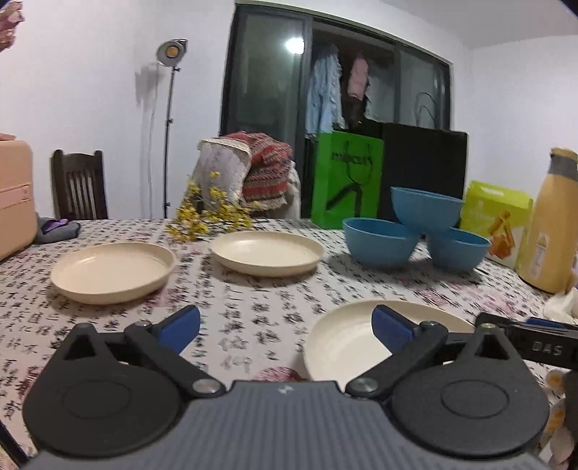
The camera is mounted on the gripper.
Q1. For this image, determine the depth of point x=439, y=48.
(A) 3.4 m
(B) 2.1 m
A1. (B)

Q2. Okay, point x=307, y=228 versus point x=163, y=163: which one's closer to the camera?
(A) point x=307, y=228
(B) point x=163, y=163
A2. (A)

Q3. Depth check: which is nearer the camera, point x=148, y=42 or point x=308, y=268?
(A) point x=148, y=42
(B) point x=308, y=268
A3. (B)

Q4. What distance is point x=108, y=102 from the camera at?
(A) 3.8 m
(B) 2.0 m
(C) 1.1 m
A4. (C)

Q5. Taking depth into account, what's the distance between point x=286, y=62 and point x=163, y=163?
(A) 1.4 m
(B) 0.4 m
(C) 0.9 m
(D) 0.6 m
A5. (A)

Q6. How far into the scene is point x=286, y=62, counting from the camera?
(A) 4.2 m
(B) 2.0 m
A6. (B)

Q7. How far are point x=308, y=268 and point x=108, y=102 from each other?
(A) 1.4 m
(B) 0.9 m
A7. (A)

